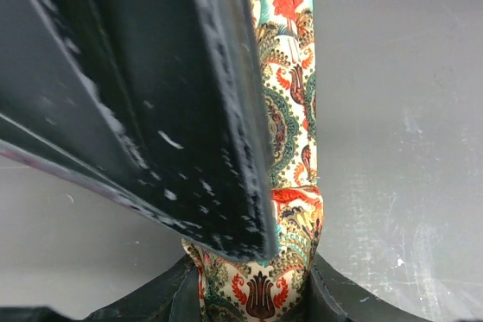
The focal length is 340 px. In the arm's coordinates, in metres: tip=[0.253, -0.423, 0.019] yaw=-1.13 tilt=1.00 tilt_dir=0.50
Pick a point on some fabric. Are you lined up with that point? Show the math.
Fabric: at (253, 293)
Spot straight below the gripper: (253, 251)
Error right in the image ≈ 0.004 m
Error up in the image ≈ -0.013 m
Image right, in the arm's axes = (cos(yaw), sin(yaw)) = (cos(-1.13), sin(-1.13)) = (0.427, -0.904)
Image up, in the arm's axes = (-sin(yaw), cos(yaw)) = (0.904, 0.427)
Move = error right × image right + error up × image up = 0.004 × (0.427, -0.904) + (-0.013) × (0.904, 0.427) = (-0.010, -0.009) m
Goal = tip + move = (0.253, -0.423) + (-0.010, -0.009) = (0.243, -0.432) m
Distance to move = √((-0.010)² + (-0.009)²) = 0.013 m
Lined up (within 0.02 m)? 0.013 < 0.02, so yes
